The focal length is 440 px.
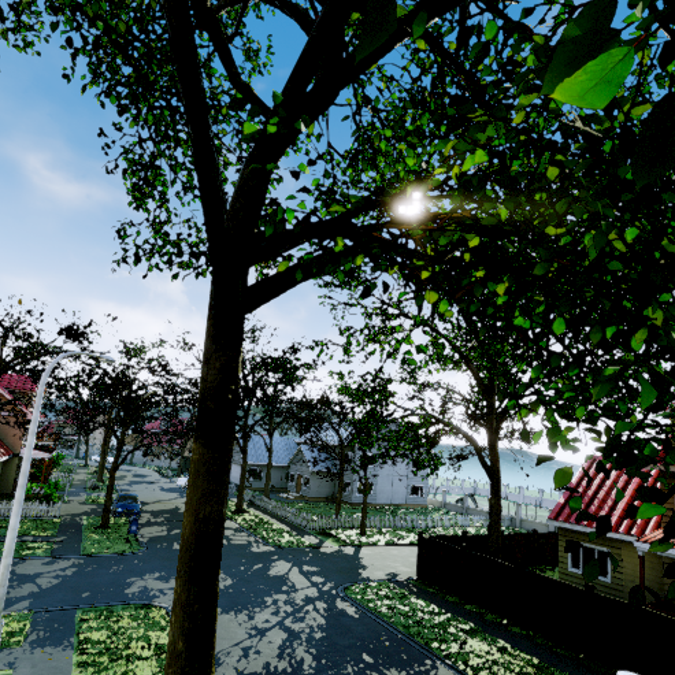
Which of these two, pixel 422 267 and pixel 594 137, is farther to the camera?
pixel 422 267

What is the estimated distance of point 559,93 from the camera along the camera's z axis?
3.01 feet

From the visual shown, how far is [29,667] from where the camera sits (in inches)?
405

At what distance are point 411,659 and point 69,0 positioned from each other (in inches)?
656

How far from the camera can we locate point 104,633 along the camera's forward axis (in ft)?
40.4

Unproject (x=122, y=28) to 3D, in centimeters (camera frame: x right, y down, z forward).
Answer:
(-339, -483, 738)

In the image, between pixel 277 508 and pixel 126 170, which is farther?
pixel 277 508

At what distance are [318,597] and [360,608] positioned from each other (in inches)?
74.2

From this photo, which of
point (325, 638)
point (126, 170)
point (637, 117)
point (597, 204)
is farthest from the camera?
point (126, 170)

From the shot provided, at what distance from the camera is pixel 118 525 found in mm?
26813

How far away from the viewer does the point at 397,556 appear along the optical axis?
25243 mm

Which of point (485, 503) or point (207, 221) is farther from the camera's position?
point (485, 503)

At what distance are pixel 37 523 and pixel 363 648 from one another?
2179cm

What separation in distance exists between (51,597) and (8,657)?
469cm

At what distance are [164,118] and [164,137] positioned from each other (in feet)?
16.6

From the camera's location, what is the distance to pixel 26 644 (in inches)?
451

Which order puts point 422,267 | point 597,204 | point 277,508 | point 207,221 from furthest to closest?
point 277,508, point 207,221, point 422,267, point 597,204

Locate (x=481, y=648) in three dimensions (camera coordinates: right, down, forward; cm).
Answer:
(465, 1008, 1331)

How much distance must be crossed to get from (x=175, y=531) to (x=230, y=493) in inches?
829

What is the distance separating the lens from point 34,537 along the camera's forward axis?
22.4 meters

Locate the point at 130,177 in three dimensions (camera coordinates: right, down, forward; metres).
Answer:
(-6.84, -5.20, 15.06)

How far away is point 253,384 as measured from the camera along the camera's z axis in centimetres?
3679

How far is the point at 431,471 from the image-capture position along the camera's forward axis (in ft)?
60.8
